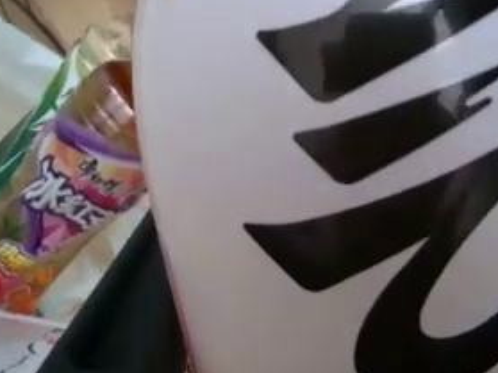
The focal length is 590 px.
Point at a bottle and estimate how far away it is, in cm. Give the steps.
Location: (75, 186)
Endpoints: (20, 166), (96, 231)
Span in the image = sqrt((96 - 20)^2 + (231 - 166)^2) = 100 px
Actual span: about 4.5 cm
Depth = focal length * actual span / span in the image = 590 * 4.5 / 100 = 26.6 cm
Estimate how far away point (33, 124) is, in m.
0.34
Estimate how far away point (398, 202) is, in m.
0.06
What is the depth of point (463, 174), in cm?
6.4
